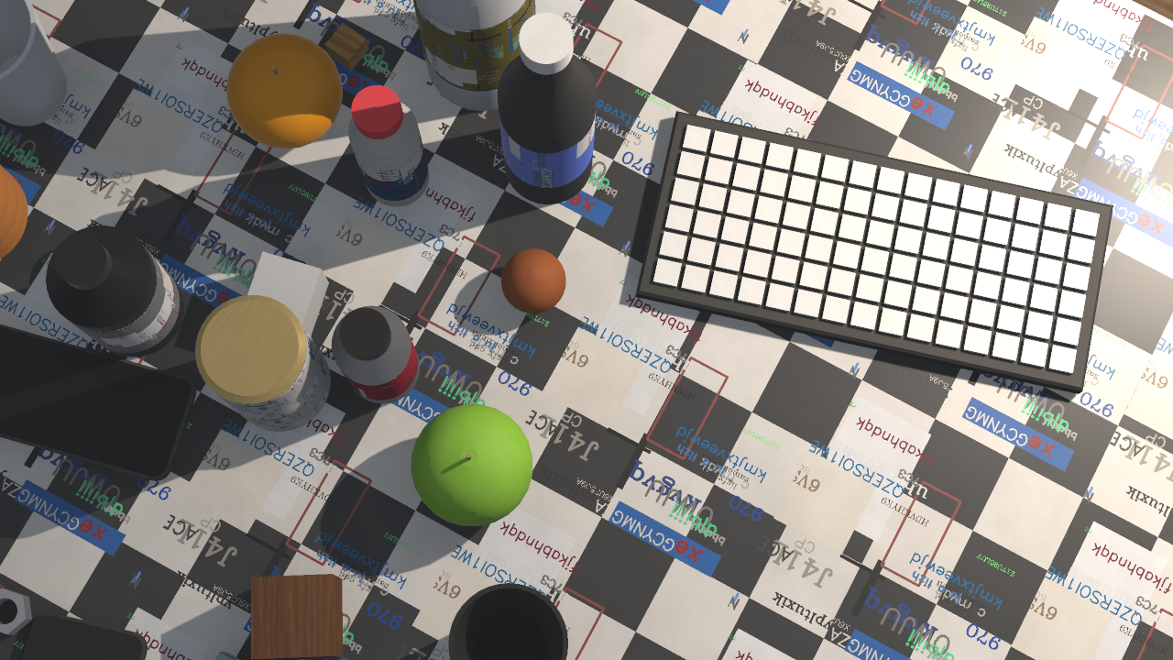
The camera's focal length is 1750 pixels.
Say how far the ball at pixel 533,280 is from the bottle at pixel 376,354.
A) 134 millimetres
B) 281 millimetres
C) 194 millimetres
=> A
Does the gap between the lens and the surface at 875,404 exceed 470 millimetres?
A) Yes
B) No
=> A
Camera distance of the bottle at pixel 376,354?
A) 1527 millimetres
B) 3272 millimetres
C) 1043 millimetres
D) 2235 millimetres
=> C
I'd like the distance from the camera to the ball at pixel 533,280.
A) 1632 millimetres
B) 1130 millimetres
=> B
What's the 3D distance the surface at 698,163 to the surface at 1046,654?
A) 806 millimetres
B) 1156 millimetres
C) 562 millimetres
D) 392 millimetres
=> D
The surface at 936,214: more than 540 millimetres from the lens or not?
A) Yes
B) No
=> A
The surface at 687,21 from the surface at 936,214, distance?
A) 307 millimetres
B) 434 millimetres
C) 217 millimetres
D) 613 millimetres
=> C
